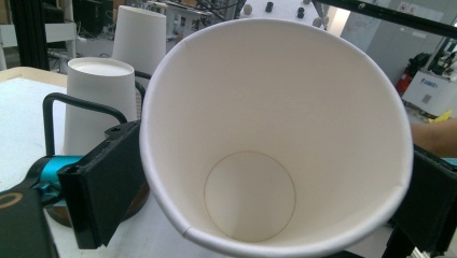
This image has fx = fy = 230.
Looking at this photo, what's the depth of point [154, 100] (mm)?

79mm

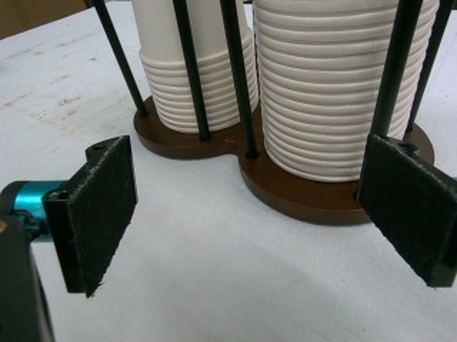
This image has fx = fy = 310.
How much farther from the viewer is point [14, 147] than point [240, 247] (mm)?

103mm

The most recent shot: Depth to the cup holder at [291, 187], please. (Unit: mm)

159mm

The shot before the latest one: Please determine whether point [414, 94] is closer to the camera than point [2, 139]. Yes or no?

no

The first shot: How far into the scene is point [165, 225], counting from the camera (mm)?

254mm

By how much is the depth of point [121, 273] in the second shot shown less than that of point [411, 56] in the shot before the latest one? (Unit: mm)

3851mm

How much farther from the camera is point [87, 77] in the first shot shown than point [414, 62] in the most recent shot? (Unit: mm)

63mm

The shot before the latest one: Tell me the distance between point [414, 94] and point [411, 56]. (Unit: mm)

840mm

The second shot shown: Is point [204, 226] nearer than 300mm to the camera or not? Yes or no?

yes

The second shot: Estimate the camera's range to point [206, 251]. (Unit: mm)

150mm

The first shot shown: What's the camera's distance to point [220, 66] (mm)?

103mm

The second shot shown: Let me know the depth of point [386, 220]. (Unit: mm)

96mm

